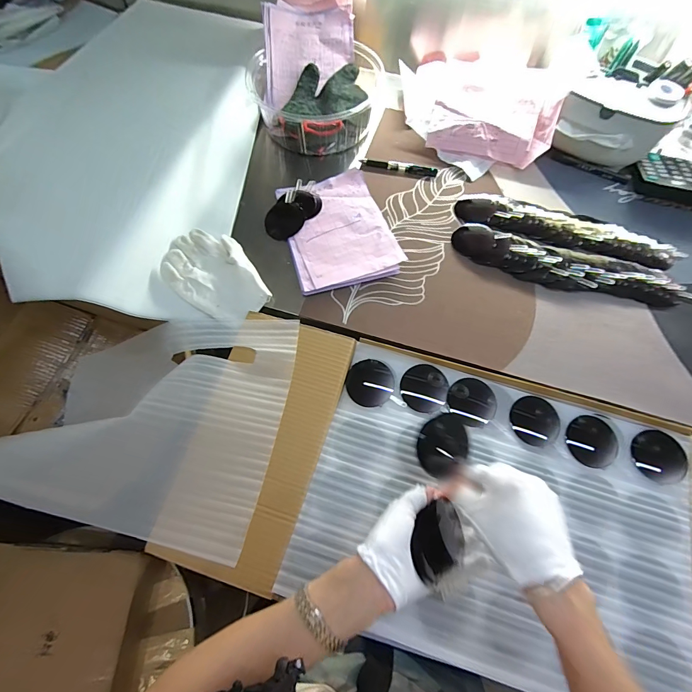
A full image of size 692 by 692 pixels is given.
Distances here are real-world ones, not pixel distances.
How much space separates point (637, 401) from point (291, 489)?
1.471 ft

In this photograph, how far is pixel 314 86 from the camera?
67.6 centimetres

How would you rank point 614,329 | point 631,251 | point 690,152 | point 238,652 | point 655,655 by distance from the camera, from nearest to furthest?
point 238,652 < point 655,655 < point 614,329 < point 631,251 < point 690,152

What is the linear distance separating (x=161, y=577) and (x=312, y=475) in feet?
1.806

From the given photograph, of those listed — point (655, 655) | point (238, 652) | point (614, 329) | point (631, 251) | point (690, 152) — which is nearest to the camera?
point (238, 652)

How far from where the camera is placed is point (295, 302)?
0.536 metres

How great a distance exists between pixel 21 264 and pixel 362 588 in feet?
2.068

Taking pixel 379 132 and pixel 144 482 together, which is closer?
pixel 144 482

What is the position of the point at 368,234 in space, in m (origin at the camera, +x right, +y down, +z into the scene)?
(0.035, -0.175, 0.562)

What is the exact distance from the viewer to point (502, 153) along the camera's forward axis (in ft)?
2.069

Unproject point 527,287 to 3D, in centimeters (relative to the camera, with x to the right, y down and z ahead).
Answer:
(27.1, -8.7, 53.7)

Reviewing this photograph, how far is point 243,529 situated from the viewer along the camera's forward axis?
0.404 m

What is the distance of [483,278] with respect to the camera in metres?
0.545

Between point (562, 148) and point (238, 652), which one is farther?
point (562, 148)

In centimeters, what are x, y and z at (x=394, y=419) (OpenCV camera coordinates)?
(6.3, 9.6, 47.1)

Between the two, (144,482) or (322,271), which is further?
(322,271)

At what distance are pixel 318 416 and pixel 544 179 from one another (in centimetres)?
57.0

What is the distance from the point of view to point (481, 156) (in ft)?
2.098

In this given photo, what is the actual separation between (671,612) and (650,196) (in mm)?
623

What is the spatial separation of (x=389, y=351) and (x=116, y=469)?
36.8 cm

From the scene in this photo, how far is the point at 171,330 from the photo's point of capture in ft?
1.671

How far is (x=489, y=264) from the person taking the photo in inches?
21.72

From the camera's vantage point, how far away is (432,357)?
49.6 cm
